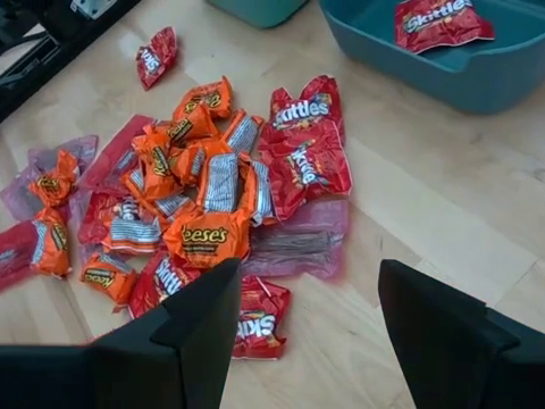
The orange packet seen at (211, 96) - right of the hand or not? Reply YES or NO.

NO

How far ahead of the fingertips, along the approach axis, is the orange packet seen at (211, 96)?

30.3 centimetres

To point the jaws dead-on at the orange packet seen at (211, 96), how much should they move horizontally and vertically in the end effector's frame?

8.1 centimetres left and 3.0 centimetres up

